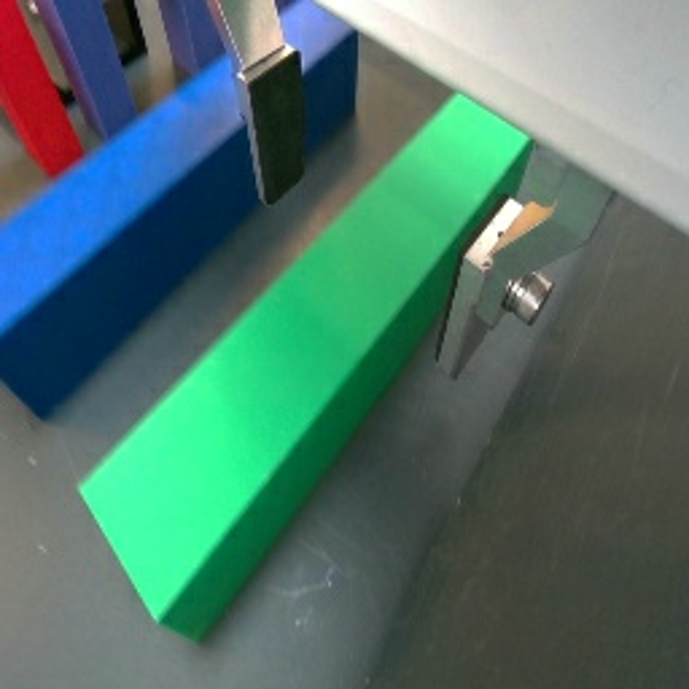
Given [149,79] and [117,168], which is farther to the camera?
[149,79]

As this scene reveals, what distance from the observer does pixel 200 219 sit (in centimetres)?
18.5

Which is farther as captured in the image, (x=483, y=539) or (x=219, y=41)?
(x=219, y=41)

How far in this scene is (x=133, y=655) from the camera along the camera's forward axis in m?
0.13

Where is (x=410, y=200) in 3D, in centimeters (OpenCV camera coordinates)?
(2.8, -4.1, 16.1)

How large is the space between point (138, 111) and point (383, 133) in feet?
0.48

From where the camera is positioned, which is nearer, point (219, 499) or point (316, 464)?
point (219, 499)

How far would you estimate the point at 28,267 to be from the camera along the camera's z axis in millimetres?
148

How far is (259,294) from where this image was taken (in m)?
0.19

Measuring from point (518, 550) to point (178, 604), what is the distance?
90 mm

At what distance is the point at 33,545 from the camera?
0.472 feet

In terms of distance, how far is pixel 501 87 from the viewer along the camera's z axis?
67 mm

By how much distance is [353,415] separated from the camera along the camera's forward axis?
0.15m

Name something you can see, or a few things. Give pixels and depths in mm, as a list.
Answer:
- blue bar (135,230): 161 mm

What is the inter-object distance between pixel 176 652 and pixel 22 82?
201 millimetres

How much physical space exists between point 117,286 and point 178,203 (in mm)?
35

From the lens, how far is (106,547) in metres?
0.14

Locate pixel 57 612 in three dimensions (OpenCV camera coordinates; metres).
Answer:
(-0.091, 0.065, 0.135)
